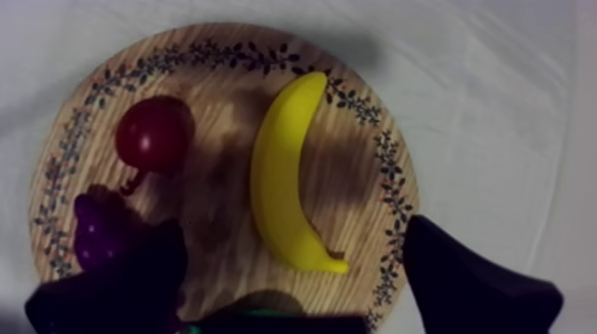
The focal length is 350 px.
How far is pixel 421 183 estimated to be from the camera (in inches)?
11.06

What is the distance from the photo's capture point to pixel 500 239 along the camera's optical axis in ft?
1.052

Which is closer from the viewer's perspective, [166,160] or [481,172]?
[166,160]

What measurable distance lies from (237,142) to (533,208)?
32.7 cm

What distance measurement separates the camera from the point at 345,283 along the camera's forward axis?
26.6cm

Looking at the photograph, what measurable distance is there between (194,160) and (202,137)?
1.7 cm

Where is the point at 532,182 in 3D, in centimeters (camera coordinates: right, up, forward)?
(25.0, -1.6, 32.7)

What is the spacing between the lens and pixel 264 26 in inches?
9.07

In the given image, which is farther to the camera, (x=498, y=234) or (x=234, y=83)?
(x=498, y=234)

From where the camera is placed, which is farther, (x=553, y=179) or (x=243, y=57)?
(x=553, y=179)

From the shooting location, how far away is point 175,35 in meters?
0.208

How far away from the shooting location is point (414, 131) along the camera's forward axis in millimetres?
274

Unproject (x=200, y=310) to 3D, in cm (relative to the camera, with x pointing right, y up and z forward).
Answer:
(-8.2, -10.9, 23.9)

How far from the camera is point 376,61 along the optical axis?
10.14 inches

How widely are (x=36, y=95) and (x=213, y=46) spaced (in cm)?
13.6

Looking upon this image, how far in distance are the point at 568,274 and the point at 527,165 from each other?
0.148 m

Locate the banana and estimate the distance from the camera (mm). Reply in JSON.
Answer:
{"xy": [284, 178], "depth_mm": 215}

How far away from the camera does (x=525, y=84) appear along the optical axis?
0.309 m
